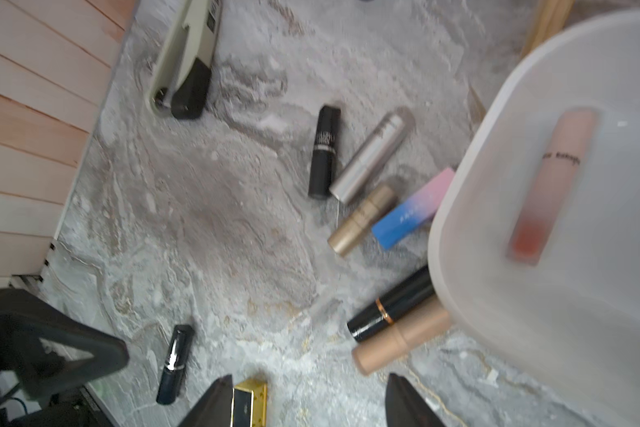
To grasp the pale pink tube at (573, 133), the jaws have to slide right.
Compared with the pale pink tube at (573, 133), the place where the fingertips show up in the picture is lower.
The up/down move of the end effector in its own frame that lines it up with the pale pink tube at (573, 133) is 2.6 in up.
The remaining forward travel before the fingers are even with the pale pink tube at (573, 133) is 4.4 in.
